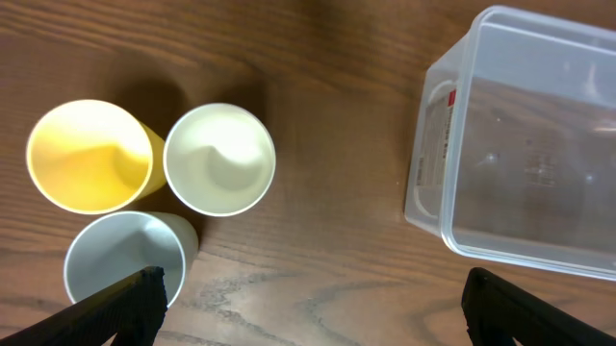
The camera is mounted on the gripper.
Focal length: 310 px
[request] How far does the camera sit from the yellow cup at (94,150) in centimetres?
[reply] 25.8 cm, roughly.
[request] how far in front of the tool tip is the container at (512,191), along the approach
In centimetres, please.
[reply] Estimated 21.9 cm.
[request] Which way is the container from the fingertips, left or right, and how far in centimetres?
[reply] Probably 21.6 cm to the right.
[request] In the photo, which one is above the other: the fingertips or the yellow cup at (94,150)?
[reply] The yellow cup at (94,150) appears above the fingertips in the photo.
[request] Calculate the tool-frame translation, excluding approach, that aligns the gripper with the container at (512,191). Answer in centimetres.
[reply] To center the container at (512,191) on the tool axis, the gripper moves 21.6 cm to the right and 9.2 cm down.
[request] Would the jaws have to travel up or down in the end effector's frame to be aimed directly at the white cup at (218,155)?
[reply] In the gripper frame, the vertical direction toward the white cup at (218,155) is down.
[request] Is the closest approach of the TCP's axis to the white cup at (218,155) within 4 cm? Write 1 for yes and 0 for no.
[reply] 0
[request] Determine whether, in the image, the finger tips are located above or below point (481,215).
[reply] In the image, the finger tips are below point (481,215).
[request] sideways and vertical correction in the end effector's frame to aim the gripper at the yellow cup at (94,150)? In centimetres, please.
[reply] Move 17.9 cm to the left and 2.4 cm down.
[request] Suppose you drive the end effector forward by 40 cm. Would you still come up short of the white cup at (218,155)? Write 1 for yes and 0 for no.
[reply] 0
